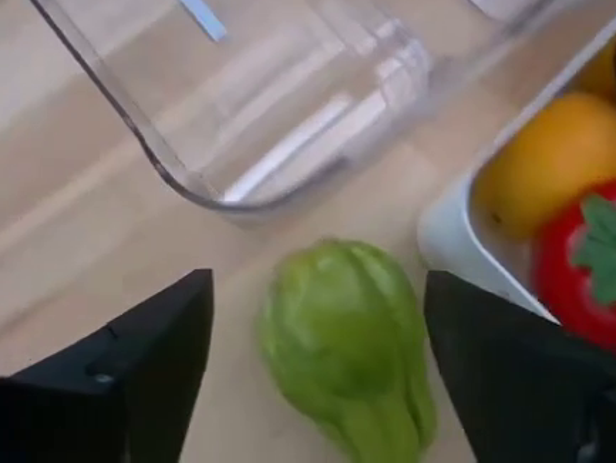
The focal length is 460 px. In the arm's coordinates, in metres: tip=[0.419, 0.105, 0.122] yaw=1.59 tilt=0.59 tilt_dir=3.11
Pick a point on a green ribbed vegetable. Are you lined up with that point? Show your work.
Green ribbed vegetable: at (342, 329)
Spot straight below the gripper: (283, 305)
Gap right in the image ≈ 0.022 m
Gap up in the image ≈ -0.009 m
Image right, in the arm's axes = (cos(yaw), sin(yaw)) = (cos(1.59), sin(1.59)) = (-0.019, 1.000)
Image up, in the arm's axes = (-sin(yaw), cos(yaw)) = (-1.000, -0.019)
Move = gap right × image right + gap up × image up = 0.022 × (-0.019, 1.000) + (-0.009) × (-1.000, -0.019) = (0.009, 0.022) m
Goal = tip + move = (0.419, 0.105) + (0.009, 0.022) = (0.428, 0.127) m
Length of the move = √(0.009² + 0.022²) = 0.024 m
Lined up (within 0.02 m)? 0.024 ≥ 0.02, so no
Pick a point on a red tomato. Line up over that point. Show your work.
Red tomato: at (608, 299)
Spot straight below the gripper: (283, 305)
Gap right in the image ≈ 0.099 m
Gap up in the image ≈ -0.001 m
Image right, in the arm's axes = (cos(yaw), sin(yaw)) = (cos(1.59), sin(1.59)) = (-0.019, 1.000)
Image up, in the arm's axes = (-sin(yaw), cos(yaw)) = (-1.000, -0.019)
Move = gap right × image right + gap up × image up = 0.099 × (-0.019, 1.000) + (-0.001) × (-1.000, -0.019) = (-0.001, 0.099) m
Goal = tip + move = (0.419, 0.105) + (-0.001, 0.099) = (0.418, 0.204) m
Length of the move = √((-0.001)² + 0.099²) = 0.099 m
Lined up already (within 0.02 m)? 0.099 ≥ 0.02, so no
